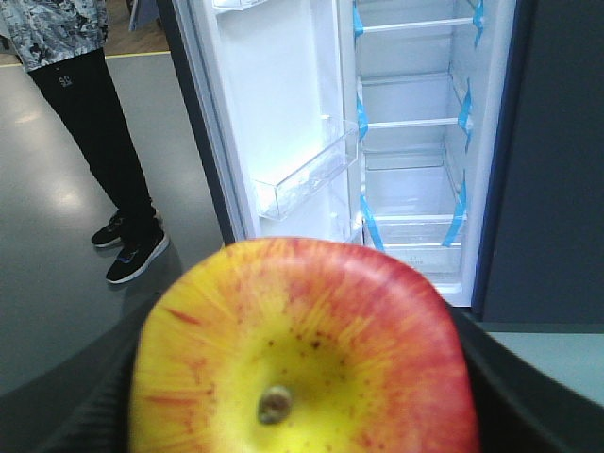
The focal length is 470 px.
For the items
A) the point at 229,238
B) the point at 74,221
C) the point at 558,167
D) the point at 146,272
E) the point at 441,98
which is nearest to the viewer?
the point at 229,238

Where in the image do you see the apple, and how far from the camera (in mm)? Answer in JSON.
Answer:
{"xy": [302, 354], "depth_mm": 88}

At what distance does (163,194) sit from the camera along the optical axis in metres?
2.307

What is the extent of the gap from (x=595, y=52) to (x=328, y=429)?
3.533 feet

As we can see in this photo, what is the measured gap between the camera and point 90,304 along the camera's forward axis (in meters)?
1.752

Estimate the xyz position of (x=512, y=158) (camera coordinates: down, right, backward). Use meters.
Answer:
(-0.125, 0.490, -1.078)

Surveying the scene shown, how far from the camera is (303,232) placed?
1.063 m

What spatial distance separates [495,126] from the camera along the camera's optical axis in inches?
43.51

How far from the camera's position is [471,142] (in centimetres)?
124.7

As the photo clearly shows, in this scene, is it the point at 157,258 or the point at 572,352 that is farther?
the point at 157,258

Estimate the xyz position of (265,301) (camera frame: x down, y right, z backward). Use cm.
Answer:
(1.7, -0.7, -9.0)

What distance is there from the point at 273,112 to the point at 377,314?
81.5 centimetres

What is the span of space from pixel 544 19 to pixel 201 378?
103.0 cm

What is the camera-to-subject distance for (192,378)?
8.3cm

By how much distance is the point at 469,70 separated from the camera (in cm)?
124.7

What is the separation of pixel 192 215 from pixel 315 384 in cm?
210.0

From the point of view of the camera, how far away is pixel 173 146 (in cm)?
271.2

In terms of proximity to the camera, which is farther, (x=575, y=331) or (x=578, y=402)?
(x=575, y=331)
